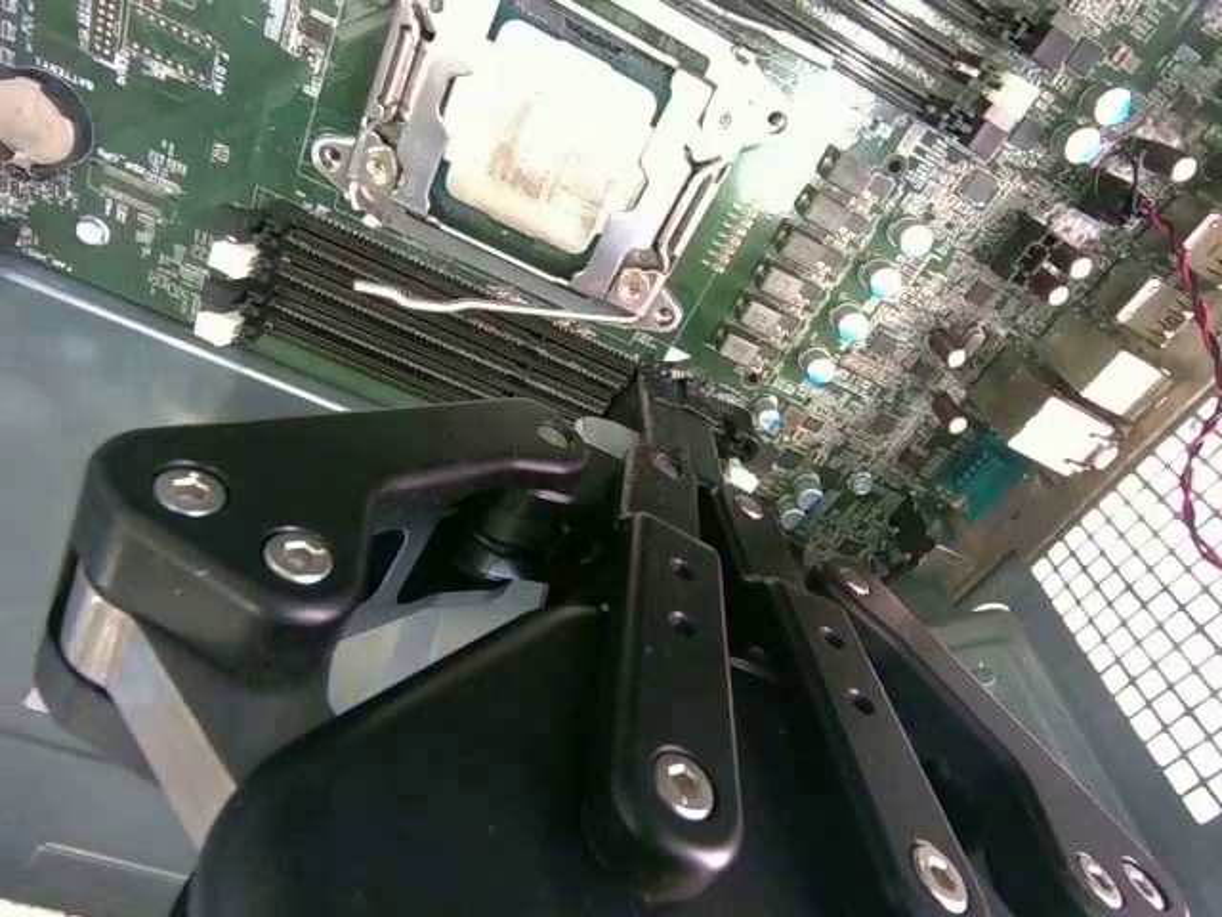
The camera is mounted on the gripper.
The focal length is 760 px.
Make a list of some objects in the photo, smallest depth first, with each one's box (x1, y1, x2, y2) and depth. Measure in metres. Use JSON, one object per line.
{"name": "silver capacitor", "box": [888, 216, 936, 258], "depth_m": 0.186}
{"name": "green computer motherboard", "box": [0, 0, 1222, 565], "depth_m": 0.202}
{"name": "silver capacitor", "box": [754, 395, 783, 436], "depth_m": 0.216}
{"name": "silver capacitor", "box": [794, 472, 825, 512], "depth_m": 0.231}
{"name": "silver capacitor", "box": [846, 470, 874, 497], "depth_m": 0.235}
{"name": "silver capacitor", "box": [777, 499, 806, 531], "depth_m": 0.235}

